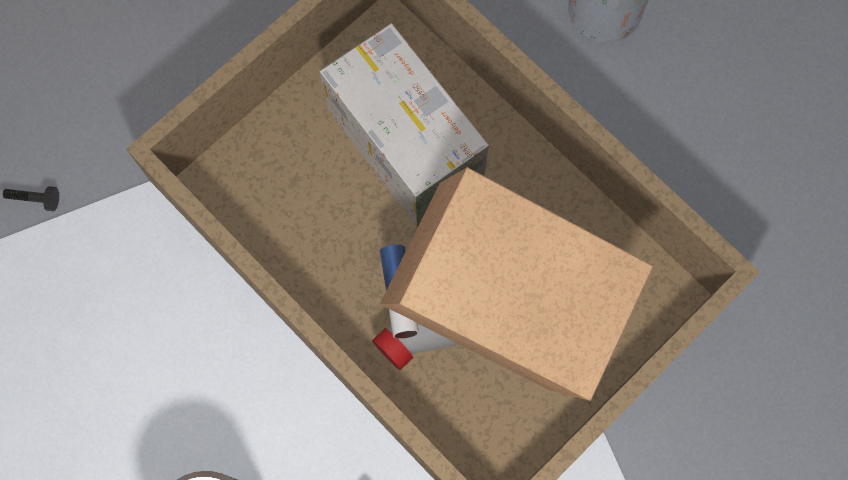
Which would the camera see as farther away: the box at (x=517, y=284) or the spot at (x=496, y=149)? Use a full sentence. Between the box at (x=517, y=284) and the spot at (x=496, y=149), the object deeper in the scene is the spot at (x=496, y=149).
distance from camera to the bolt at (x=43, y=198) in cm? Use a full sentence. The estimated depth of the bolt at (x=43, y=198) from the camera is 87.3 cm.
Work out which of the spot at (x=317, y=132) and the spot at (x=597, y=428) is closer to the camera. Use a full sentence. Between the spot at (x=317, y=132) and the spot at (x=597, y=428), the lens is nearest to the spot at (x=597, y=428).
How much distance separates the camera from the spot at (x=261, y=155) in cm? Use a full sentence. From the lens, the spot at (x=261, y=155) is about 89.5 cm away.
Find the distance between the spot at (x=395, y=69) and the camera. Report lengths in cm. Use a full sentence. Seen from the camera, the spot at (x=395, y=69) lies at a depth of 82.9 cm.
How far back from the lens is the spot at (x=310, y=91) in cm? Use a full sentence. The scene depth at the spot at (x=310, y=91) is 91.0 cm.
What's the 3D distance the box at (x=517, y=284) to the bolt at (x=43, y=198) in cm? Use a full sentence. The distance separating the box at (x=517, y=284) and the bolt at (x=43, y=198) is roughly 39.1 cm.
